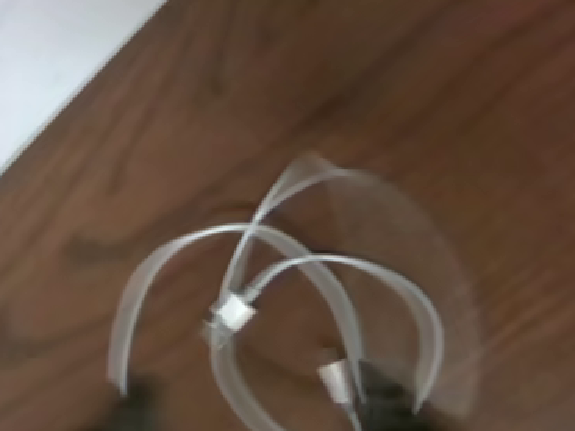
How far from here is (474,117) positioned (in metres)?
0.228

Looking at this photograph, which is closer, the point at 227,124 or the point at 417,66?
the point at 417,66

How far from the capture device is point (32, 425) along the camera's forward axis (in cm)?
27.0

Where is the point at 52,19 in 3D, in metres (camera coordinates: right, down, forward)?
(-0.114, -0.095, 0.238)

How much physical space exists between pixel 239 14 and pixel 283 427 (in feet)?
0.680

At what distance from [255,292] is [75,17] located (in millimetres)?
162

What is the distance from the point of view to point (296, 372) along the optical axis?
23.4 centimetres

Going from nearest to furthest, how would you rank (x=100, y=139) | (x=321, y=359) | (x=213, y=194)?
(x=321, y=359)
(x=213, y=194)
(x=100, y=139)

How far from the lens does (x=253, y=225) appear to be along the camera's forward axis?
0.249 meters

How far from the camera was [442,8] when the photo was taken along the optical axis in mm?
238

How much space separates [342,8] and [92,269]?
188 millimetres

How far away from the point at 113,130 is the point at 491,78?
19.2cm

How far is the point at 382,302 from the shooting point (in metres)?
0.228

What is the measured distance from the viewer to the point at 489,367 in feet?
0.699

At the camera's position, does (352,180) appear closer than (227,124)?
Yes

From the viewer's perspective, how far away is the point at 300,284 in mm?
239

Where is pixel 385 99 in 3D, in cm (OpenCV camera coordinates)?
(4.4, -5.3, 24.0)

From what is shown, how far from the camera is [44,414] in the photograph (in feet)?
0.882

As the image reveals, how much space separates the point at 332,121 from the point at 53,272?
6.93 inches

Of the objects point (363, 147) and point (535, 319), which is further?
point (363, 147)

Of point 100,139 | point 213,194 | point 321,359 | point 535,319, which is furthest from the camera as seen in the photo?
point 100,139

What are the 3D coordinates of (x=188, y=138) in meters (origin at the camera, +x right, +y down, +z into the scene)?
(-0.053, -0.041, 0.266)

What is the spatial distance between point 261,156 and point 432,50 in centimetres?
9.1
